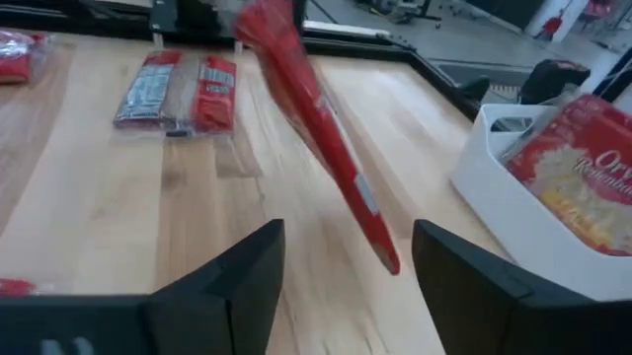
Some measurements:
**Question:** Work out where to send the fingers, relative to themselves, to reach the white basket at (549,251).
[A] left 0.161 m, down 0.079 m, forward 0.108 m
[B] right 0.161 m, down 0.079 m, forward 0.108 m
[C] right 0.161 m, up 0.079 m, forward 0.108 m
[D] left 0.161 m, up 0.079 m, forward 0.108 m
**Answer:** B

